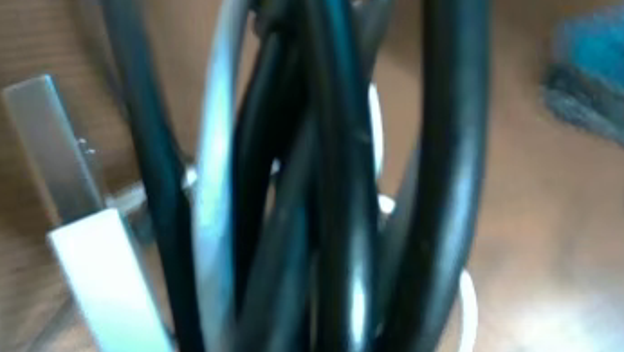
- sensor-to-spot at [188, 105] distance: 21.7 cm.
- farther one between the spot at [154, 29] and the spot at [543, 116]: The spot at [543, 116].
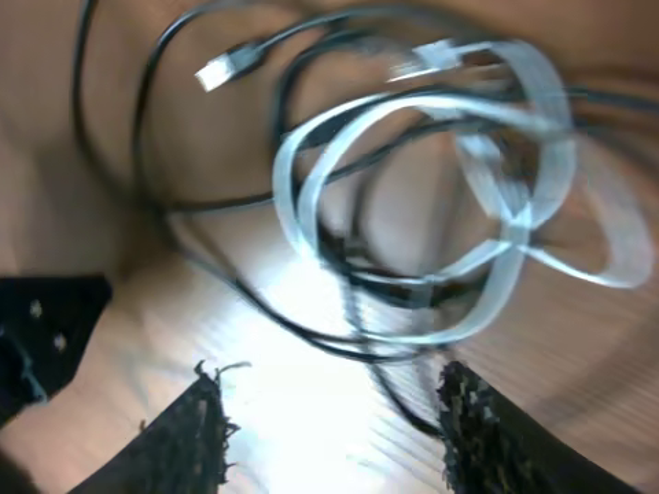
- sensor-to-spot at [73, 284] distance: 25.4 cm.
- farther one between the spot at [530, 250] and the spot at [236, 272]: The spot at [236, 272].
